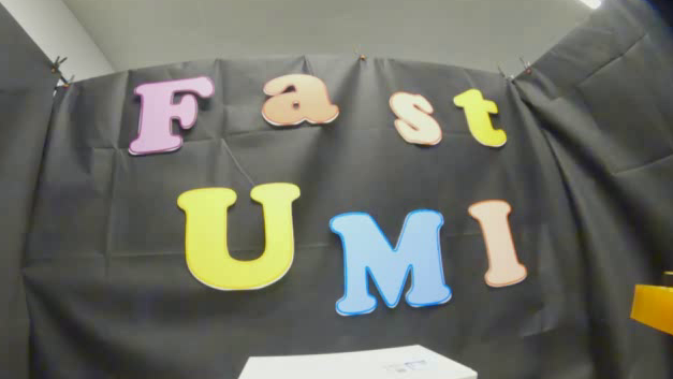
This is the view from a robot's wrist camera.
### whether the point at (90, 294) is farther from the viewer than the point at (252, 181)
no

### Which one is closer to the lens, the point at (185, 117) or the point at (67, 250), in this image?
the point at (67, 250)

### Which is the closer of the two, the point at (202, 41) or the point at (76, 63)?
the point at (76, 63)

### the camera and the point at (278, 271) more than 170 centimetres apart?
no

### Checking: how far is the point at (202, 41) from the point at (76, 63)? Answer in centimetres.
102.4 centimetres

### Measure how far the point at (67, 250) and the point at (252, 181) are from each other. Answer in centimetres.
61.4 centimetres

